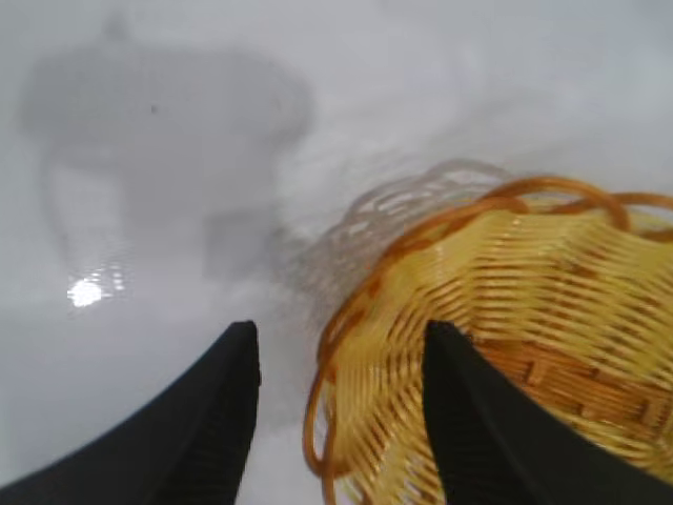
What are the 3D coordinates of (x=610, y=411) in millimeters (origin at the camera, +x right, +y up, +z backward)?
(105, -68, -215)

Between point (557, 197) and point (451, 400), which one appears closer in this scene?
point (451, 400)

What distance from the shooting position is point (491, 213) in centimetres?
20.1

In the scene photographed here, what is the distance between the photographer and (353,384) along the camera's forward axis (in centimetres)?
20.2

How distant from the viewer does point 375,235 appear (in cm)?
20.5

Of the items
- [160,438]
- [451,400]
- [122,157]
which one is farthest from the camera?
[122,157]

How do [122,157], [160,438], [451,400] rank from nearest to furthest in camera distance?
1. [160,438]
2. [451,400]
3. [122,157]

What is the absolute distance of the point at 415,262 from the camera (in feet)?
0.663

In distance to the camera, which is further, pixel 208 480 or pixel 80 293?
pixel 80 293

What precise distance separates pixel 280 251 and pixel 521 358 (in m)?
0.101

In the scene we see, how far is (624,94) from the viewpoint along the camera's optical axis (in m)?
0.209

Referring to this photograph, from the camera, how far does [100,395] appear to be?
0.194 meters

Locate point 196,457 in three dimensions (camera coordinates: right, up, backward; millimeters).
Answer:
(-20, -30, -76)

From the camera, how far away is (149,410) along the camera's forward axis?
0.084 metres

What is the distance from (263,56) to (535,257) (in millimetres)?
123

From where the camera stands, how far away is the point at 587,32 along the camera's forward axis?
8.00 inches

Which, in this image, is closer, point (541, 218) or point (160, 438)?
point (160, 438)

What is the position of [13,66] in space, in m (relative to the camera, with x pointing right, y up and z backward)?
(-0.109, 0.057, -0.181)

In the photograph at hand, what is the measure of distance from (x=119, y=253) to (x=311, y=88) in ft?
0.290

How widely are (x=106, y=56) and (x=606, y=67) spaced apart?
7.08 inches

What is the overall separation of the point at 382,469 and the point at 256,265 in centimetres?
9.0

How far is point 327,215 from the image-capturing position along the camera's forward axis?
198 mm

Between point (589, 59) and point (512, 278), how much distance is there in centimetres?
8.7
